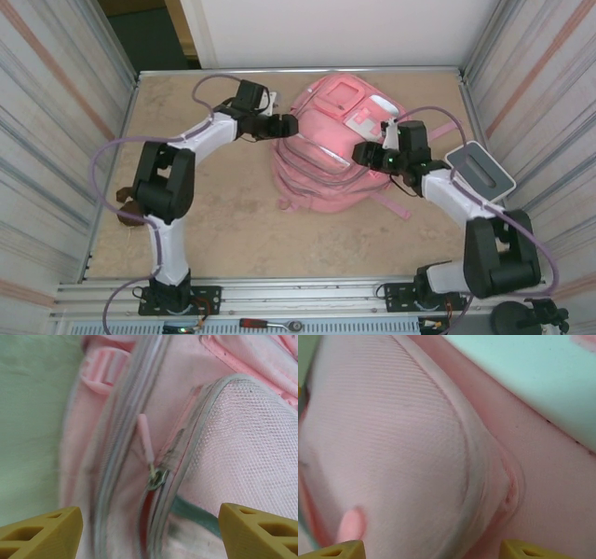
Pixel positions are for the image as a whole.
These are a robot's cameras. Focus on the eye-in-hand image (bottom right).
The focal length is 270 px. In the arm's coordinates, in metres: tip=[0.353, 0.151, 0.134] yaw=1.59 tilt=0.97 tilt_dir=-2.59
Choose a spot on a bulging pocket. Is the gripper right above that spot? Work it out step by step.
Bulging pocket: at (391, 450)
Where the gripper would land: (440, 557)
Error right in the image ≈ -0.022 m
Error up in the image ≈ 0.044 m
Image right, in the arm's axes = (cos(yaw), sin(yaw)) = (cos(1.59), sin(1.59)) = (-0.019, 1.000)
Image up, in the arm's axes = (-sin(yaw), cos(yaw)) = (-1.000, -0.019)
Move = error right · image right + error up · image up = -0.022 · (-0.019, 1.000) + 0.044 · (-1.000, -0.019) = (-0.044, -0.023) m
New position = tip + move = (0.353, 0.151) + (-0.044, -0.023) = (0.309, 0.128) m
Length of the move = √((-0.044)² + (-0.023)²) = 0.050 m
Lined up (within 0.02 m)? 0.050 ≥ 0.02, so no
